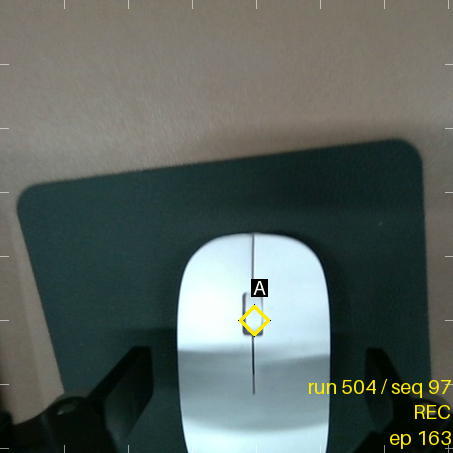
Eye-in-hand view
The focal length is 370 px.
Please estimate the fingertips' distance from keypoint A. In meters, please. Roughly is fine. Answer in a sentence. The gap between the jaw tips and keypoint A is about 0.04 meters.
